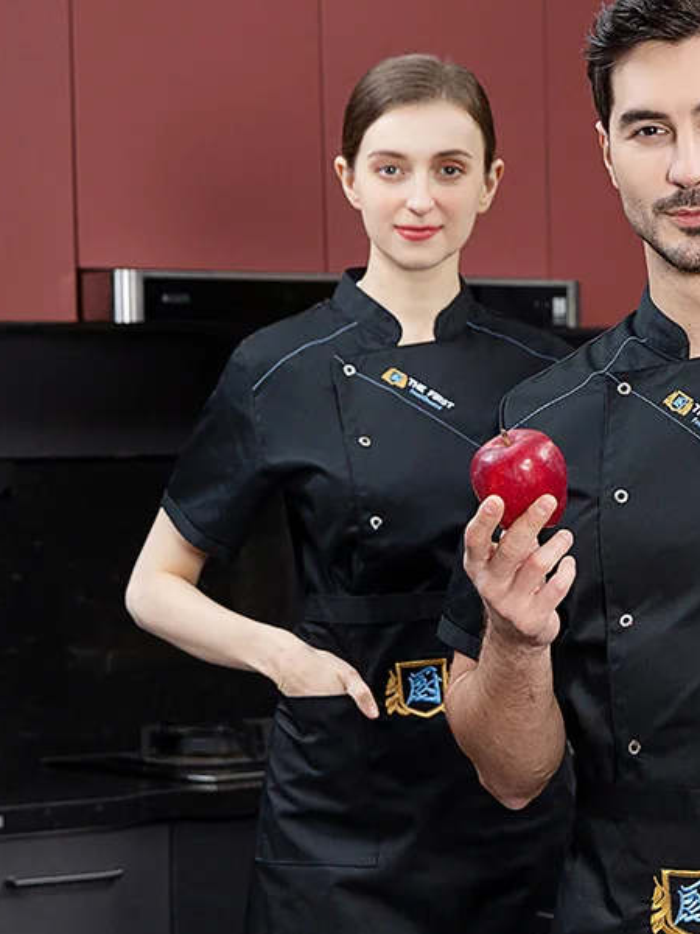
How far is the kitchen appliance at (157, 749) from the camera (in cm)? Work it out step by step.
Edge pixels: (46, 760), (266, 752)
Actual size ≈ 32.8 cm
Size in pixels = √((266 − 46)² + (760 − 752)²) = 220 px
Focal length ≈ 2320 px
Depth = focal length × actual size / size in pixels = 2320 × 32.8 / 220 = 345.9 cm
